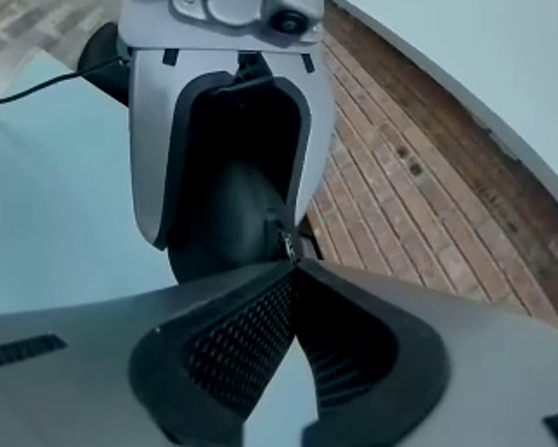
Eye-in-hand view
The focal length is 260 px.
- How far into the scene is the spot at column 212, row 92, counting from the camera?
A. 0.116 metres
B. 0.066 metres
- A
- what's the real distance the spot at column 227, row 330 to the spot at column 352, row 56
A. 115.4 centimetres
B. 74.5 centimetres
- A
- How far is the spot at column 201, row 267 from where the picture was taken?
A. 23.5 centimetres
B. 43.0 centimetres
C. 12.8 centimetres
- C
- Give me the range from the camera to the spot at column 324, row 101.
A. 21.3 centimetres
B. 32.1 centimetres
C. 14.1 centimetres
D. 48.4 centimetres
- C
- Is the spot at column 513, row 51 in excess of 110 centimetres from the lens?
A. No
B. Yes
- A
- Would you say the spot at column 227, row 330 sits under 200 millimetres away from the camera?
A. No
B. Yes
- B
